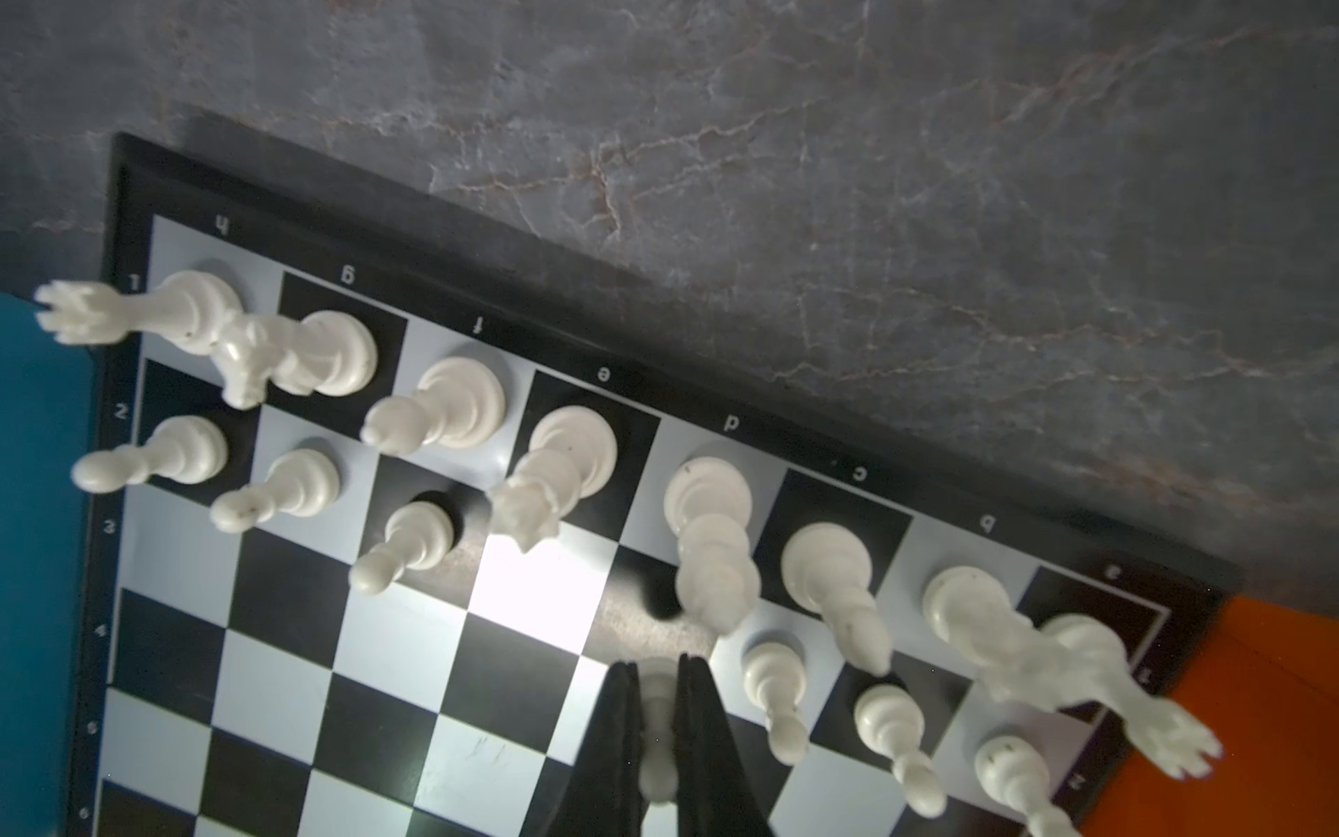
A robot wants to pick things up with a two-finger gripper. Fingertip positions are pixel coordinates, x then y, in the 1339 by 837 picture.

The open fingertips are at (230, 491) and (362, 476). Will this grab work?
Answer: Yes

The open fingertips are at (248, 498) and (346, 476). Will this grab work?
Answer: Yes

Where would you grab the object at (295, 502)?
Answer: [[275, 432], [312, 538]]

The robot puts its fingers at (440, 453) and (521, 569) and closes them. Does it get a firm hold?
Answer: No

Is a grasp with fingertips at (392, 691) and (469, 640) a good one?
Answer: No

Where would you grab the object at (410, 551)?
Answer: [[352, 499], [476, 569]]

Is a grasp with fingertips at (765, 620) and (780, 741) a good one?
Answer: Yes

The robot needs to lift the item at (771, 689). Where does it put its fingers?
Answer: [[673, 692], [882, 670]]

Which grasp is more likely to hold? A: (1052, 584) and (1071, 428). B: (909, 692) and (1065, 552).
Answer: B

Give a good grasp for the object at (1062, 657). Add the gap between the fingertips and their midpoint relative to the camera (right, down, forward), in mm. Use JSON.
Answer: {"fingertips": [[967, 683], [978, 542]], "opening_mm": 33, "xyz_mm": [72, 42, 105]}

